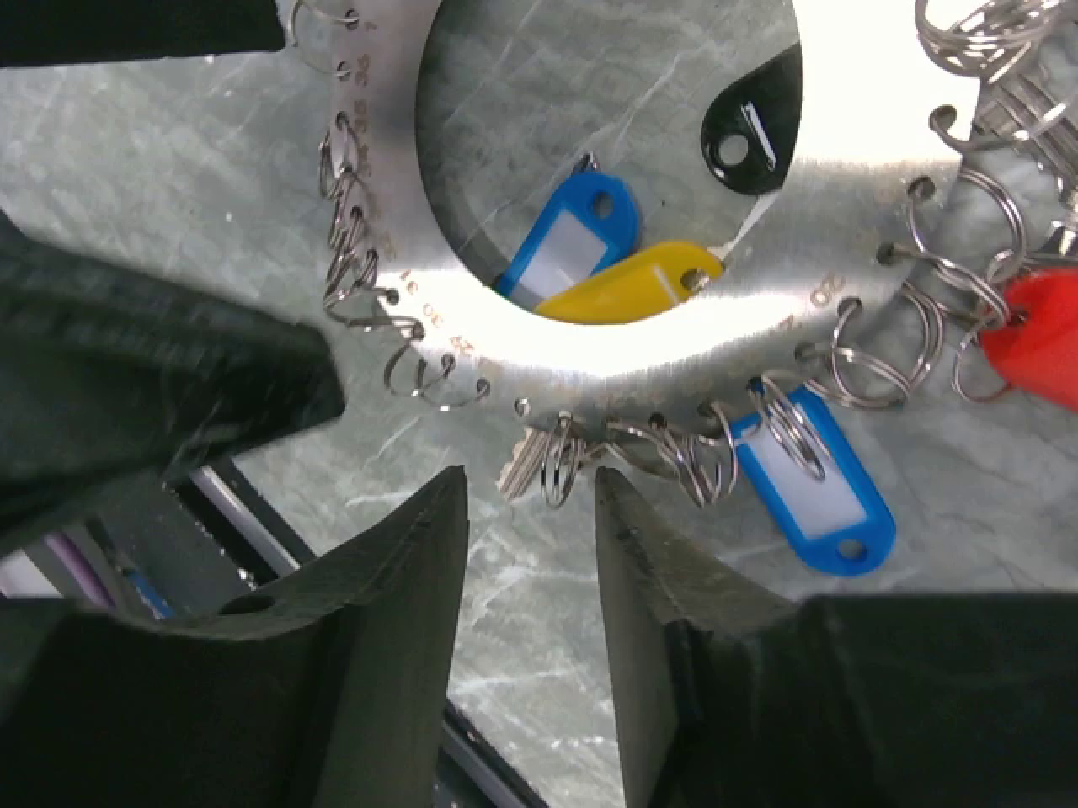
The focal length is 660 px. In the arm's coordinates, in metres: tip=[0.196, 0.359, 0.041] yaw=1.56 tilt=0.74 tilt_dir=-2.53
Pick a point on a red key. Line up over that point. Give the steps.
Red key: pixel (1035, 352)
Spot straight below the gripper: (569, 453)
Gap right in the picture ≈ 0.092 m
Gap up in the picture ≈ 0.035 m
Picture right, in the arm's axes = (cos(yaw), sin(yaw)) = (cos(1.56), sin(1.56)) = (0.011, 1.000)
Picture up, in the arm's axes = (-sin(yaw), cos(yaw)) = (-1.000, 0.011)
Move = gap right * picture right + gap up * picture up = 0.092 * (0.011, 1.000) + 0.035 * (-1.000, 0.011) = (-0.034, 0.092) m
Target = tip + move = (0.196, 0.359) + (-0.034, 0.092) = (0.162, 0.451) m
Length of the move = sqrt((-0.034)^2 + 0.092^2) = 0.098 m
Lined up to begin with (within 0.02 m)? 0.098 >= 0.02, so no
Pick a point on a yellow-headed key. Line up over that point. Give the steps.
Yellow-headed key: pixel (642, 287)
Spot straight below the gripper: (569, 453)
Gap right in the picture ≈ 0.020 m
Gap up in the picture ≈ 0.042 m
Picture right, in the arm's axes = (cos(yaw), sin(yaw)) = (cos(1.56), sin(1.56)) = (0.011, 1.000)
Picture up, in the arm's axes = (-sin(yaw), cos(yaw)) = (-1.000, 0.011)
Move = gap right * picture right + gap up * picture up = 0.020 * (0.011, 1.000) + 0.042 * (-1.000, 0.011) = (-0.042, 0.020) m
Target = tip + move = (0.196, 0.359) + (-0.042, 0.020) = (0.154, 0.379) m
Length of the move = sqrt((-0.042)^2 + 0.020^2) = 0.047 m
Lined up to begin with (within 0.02 m)? 0.047 >= 0.02, so no
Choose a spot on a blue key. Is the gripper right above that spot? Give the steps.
Blue key: pixel (585, 231)
Spot straight below the gripper: (569, 453)
Gap right in the picture ≈ 0.004 m
Gap up in the picture ≈ 0.054 m
Picture right, in the arm's axes = (cos(yaw), sin(yaw)) = (cos(1.56), sin(1.56)) = (0.011, 1.000)
Picture up, in the arm's axes = (-sin(yaw), cos(yaw)) = (-1.000, 0.011)
Move = gap right * picture right + gap up * picture up = 0.004 * (0.011, 1.000) + 0.054 * (-1.000, 0.011) = (-0.054, 0.005) m
Target = tip + move = (0.196, 0.359) + (-0.054, 0.005) = (0.142, 0.364) m
Length of the move = sqrt((-0.054)^2 + 0.005^2) = 0.054 m
Lined up (within 0.02 m)? 0.054 >= 0.02, so no
